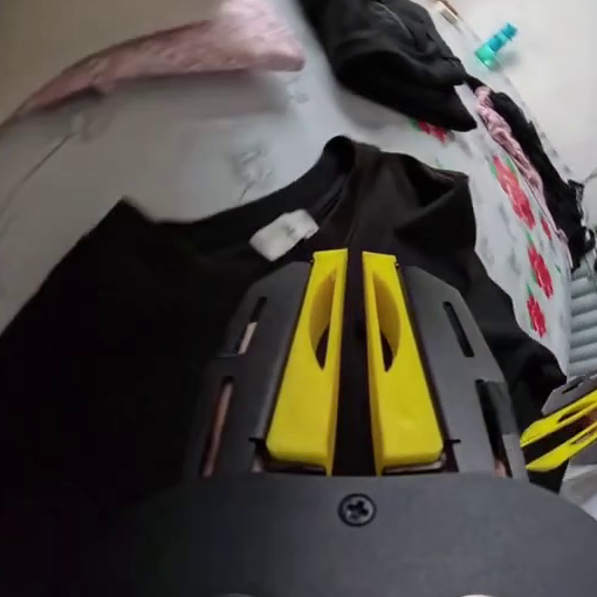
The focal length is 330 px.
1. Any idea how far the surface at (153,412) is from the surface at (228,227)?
125 mm.
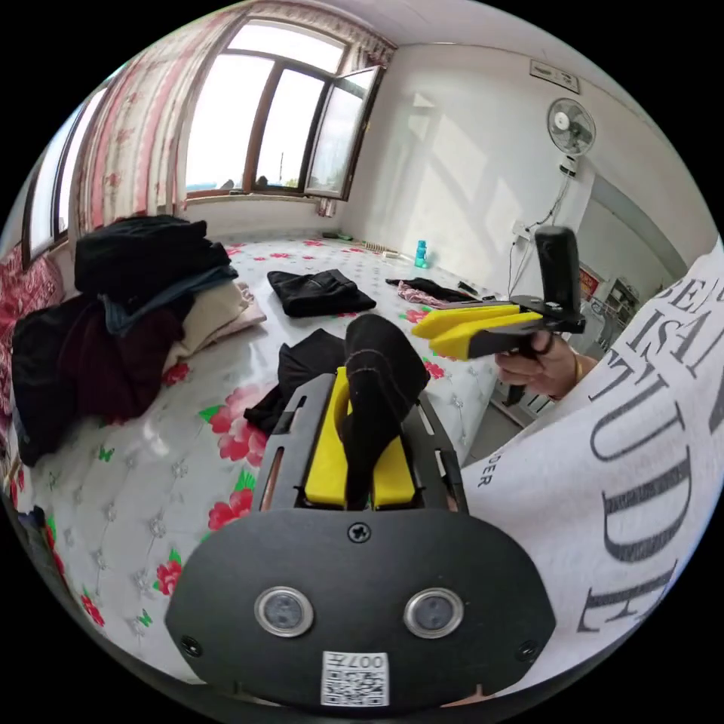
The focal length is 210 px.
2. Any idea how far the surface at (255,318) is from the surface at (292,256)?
974 mm.
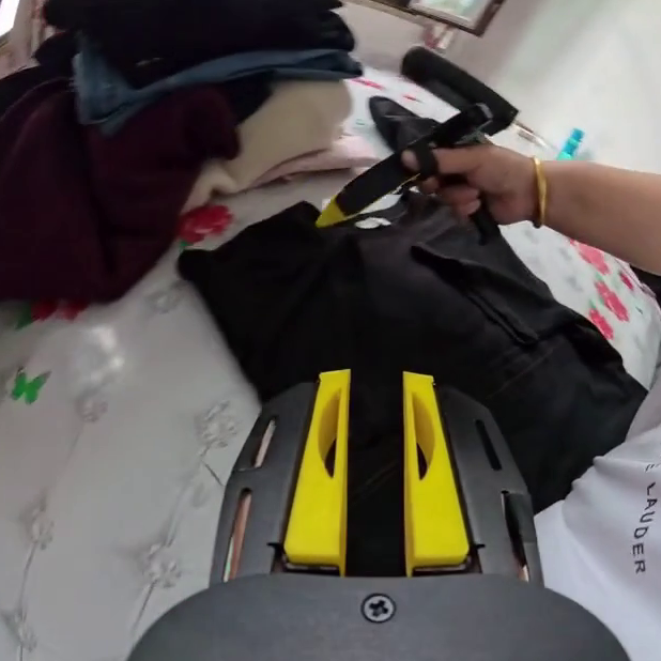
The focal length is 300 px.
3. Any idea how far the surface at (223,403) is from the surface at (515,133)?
2009 mm.
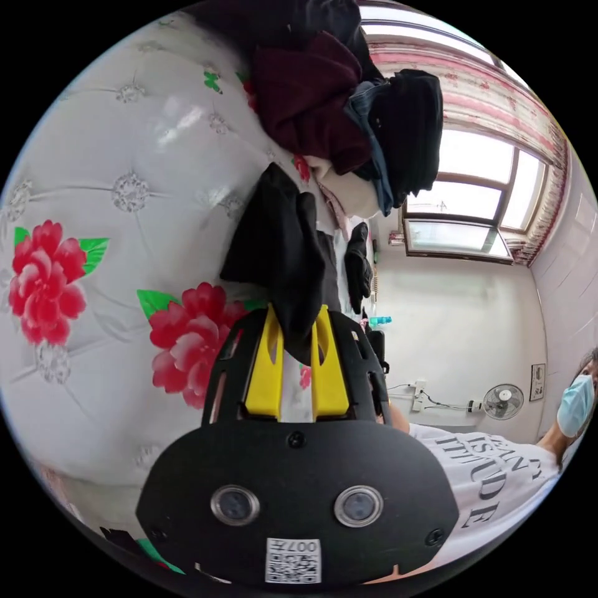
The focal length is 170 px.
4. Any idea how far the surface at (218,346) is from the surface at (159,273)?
108 mm.
